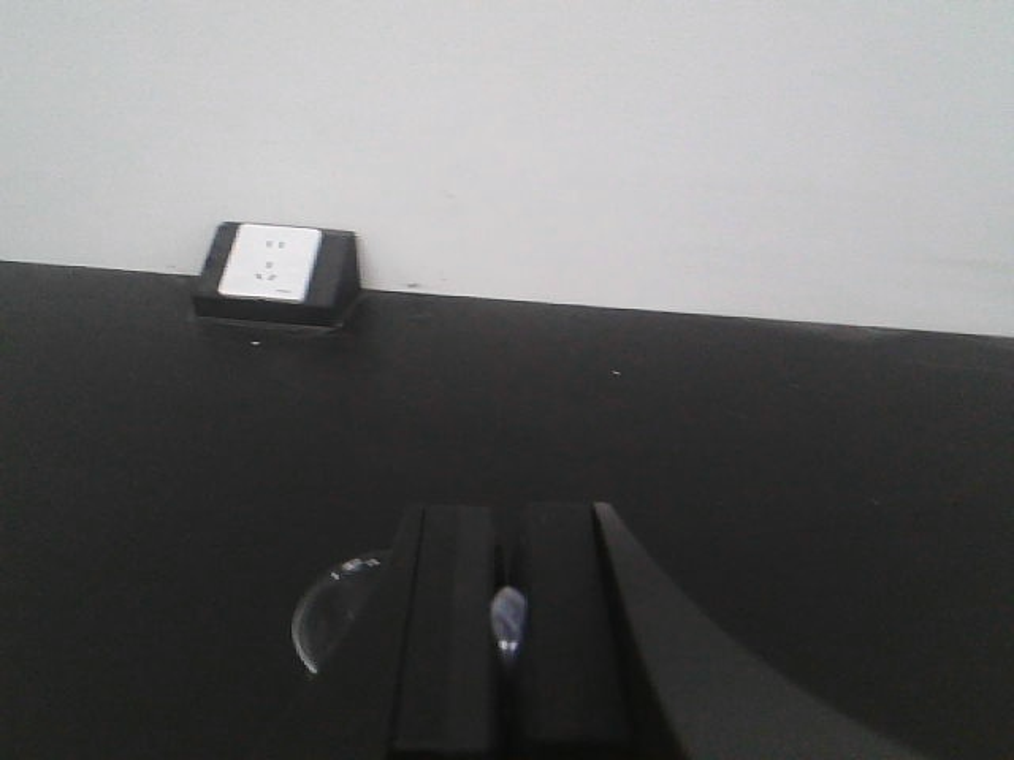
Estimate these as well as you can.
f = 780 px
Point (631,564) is 0.304 meters above the tabletop.
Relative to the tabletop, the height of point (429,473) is 0.000 meters.
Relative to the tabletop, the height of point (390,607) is 0.305 meters.
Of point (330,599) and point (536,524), point (536,524) is higher.
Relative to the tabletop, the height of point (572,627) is 0.305 meters.
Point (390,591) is 0.304 meters above the tabletop.
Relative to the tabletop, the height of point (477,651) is 0.307 meters.
